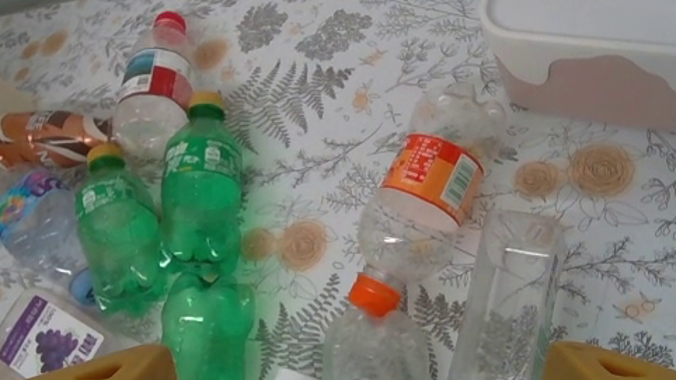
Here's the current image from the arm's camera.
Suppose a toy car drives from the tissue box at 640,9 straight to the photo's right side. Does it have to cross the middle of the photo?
no

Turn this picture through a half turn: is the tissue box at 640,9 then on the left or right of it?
left

